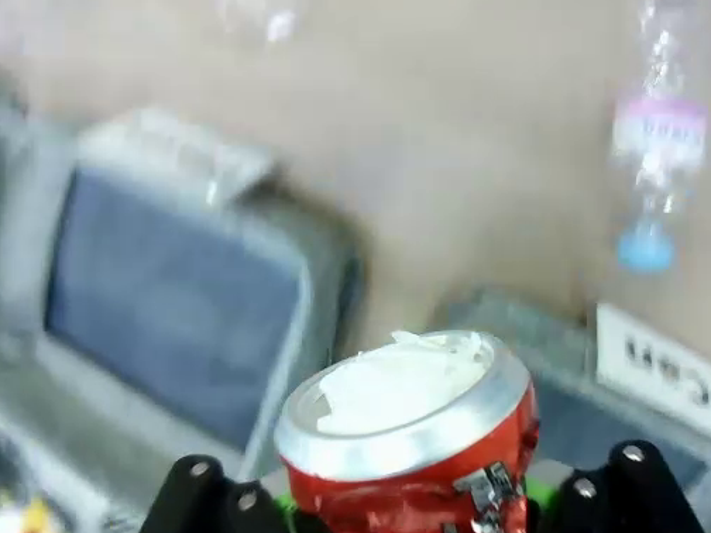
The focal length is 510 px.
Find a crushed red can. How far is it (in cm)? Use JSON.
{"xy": [421, 492], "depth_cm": 9.5}
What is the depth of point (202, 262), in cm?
34.4
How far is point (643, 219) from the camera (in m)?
0.295
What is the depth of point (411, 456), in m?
0.093
